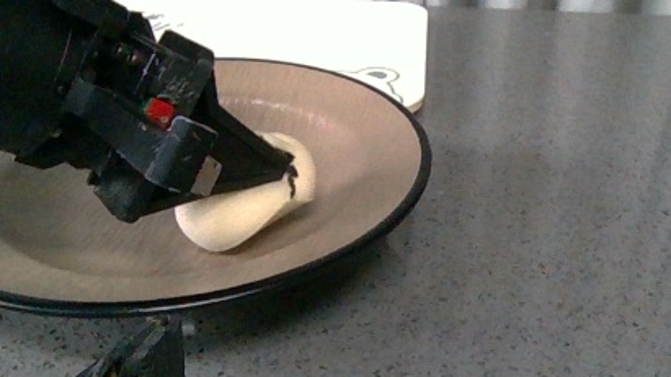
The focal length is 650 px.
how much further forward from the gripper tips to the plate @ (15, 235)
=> Close to 13.8 cm.
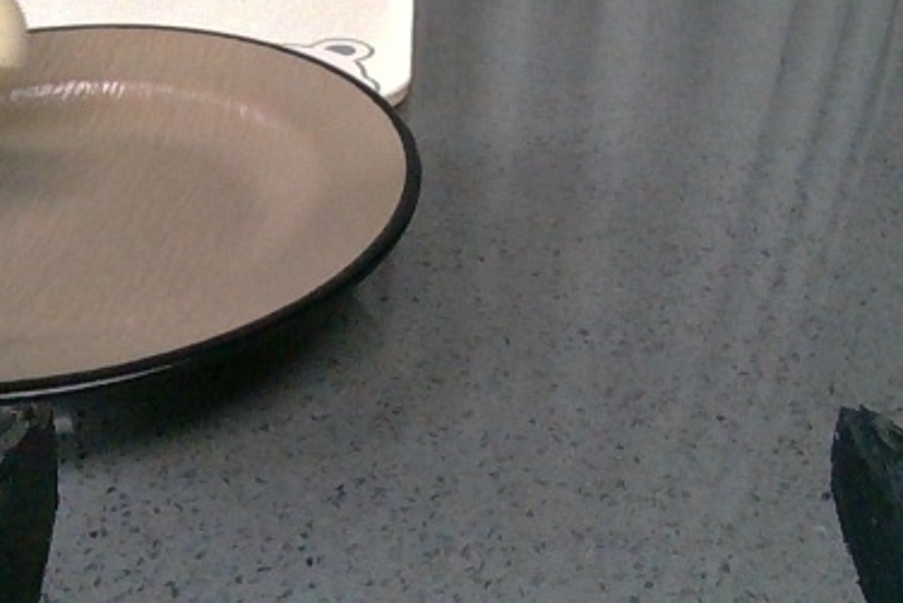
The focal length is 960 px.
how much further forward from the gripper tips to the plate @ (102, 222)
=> Close to 20.2 cm.
